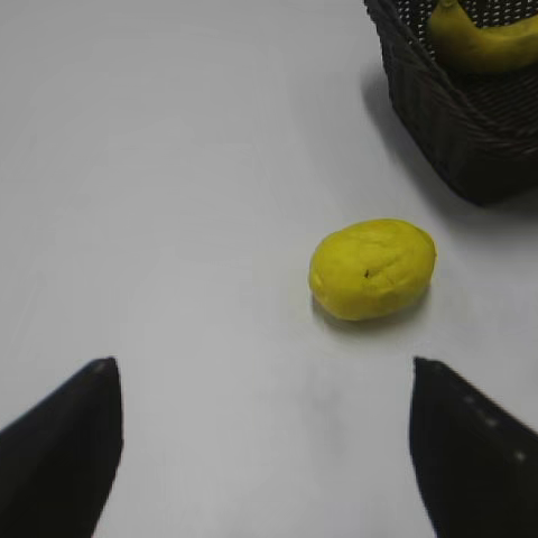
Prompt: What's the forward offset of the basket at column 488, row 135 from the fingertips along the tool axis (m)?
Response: 0.233

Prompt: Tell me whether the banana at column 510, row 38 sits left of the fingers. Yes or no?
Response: No

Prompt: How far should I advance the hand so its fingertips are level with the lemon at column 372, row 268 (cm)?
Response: 20.8

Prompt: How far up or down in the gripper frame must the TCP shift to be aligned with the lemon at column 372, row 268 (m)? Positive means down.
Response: 0.053

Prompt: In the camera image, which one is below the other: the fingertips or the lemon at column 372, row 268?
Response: The fingertips

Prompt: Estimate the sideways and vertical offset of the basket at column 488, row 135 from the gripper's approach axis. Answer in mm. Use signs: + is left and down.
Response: -135, -23

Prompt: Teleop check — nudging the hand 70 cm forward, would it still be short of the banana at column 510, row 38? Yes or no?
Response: No

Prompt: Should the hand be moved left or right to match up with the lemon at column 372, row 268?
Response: right

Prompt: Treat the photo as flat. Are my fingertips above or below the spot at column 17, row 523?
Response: Above

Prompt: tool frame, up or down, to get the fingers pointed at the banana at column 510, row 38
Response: up

